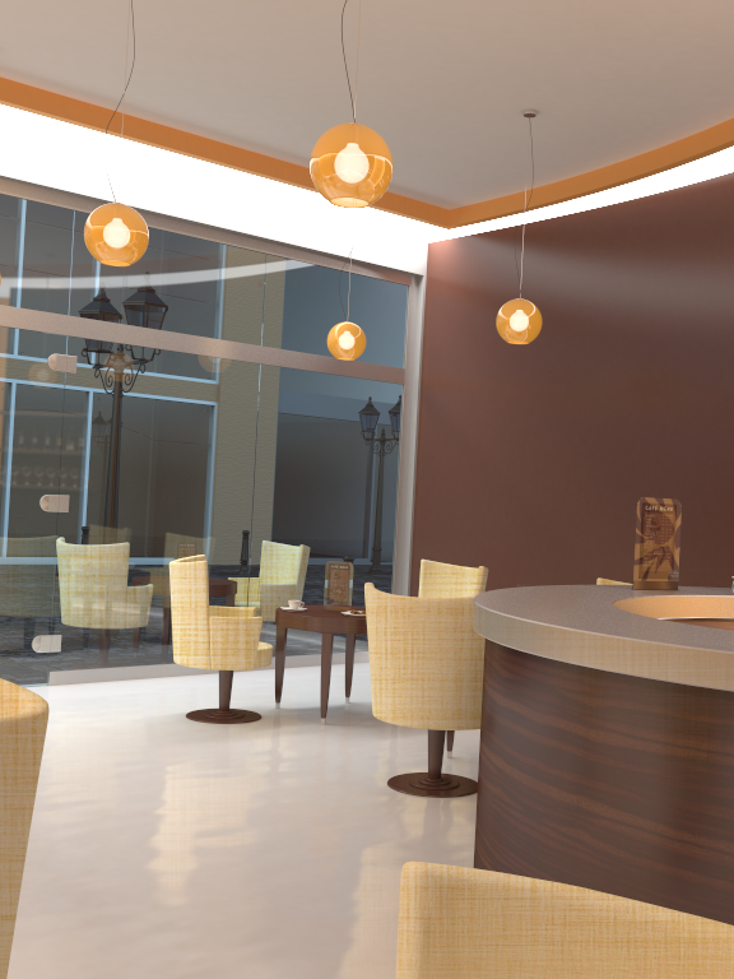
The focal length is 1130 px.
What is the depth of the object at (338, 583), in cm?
763.3
